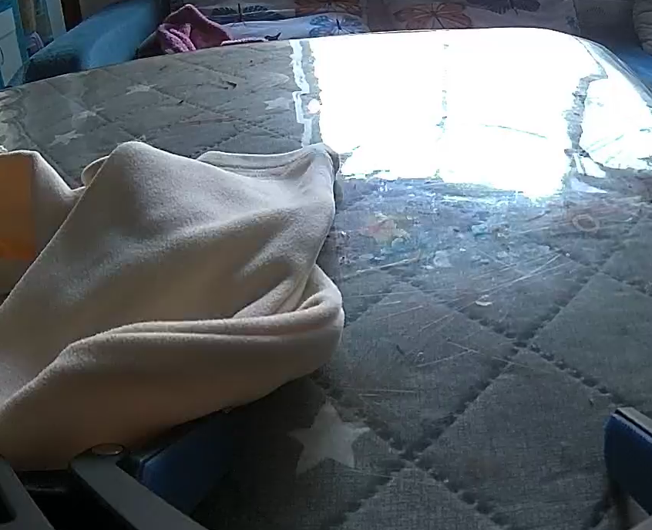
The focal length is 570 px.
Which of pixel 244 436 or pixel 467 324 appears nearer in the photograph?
pixel 244 436

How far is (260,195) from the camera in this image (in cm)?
22.6

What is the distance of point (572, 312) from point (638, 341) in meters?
0.027

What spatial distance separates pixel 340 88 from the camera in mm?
388

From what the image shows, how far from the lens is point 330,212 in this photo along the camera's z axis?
21.6 centimetres

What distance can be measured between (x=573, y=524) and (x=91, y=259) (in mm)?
167

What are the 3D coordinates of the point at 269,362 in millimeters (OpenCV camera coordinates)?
(-14, 23, 135)

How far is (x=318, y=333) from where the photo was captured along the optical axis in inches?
6.39

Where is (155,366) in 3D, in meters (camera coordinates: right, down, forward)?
(-0.036, 0.021, 0.115)

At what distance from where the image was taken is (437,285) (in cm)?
20.9

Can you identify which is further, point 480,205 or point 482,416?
point 480,205

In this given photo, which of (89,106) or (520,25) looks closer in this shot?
(89,106)

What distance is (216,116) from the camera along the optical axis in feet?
1.211

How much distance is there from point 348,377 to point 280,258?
4.4 cm

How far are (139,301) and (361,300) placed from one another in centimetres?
8.0

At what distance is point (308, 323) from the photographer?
0.162 metres

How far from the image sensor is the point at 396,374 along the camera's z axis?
17.7 centimetres
